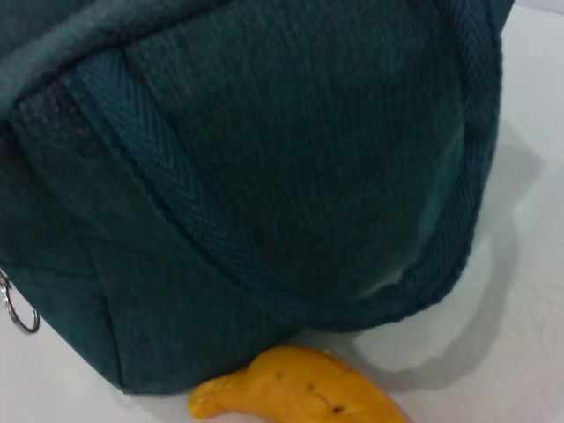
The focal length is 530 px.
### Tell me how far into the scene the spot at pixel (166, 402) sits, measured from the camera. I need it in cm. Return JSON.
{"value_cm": 24.3}

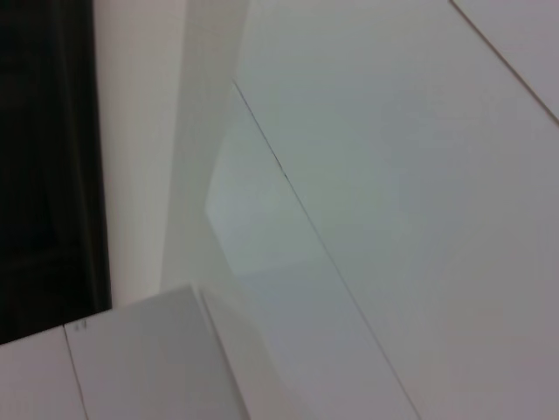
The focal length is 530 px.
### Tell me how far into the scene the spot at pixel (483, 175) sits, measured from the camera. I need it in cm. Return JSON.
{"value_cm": 46.8}

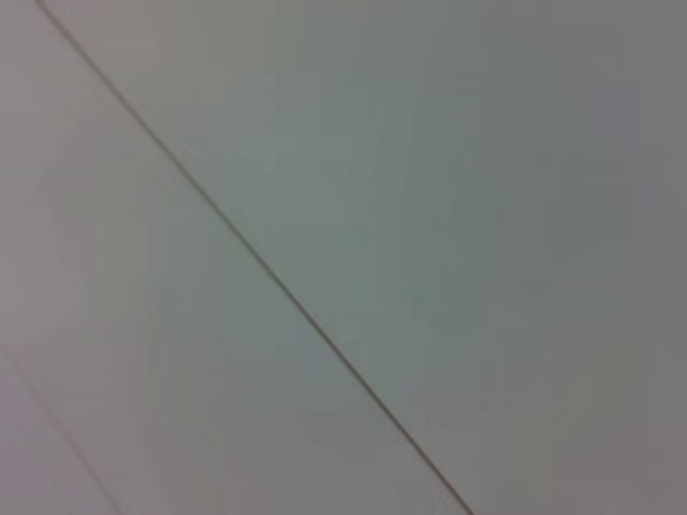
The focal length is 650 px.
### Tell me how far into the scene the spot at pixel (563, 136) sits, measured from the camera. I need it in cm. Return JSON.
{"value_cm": 41.6}

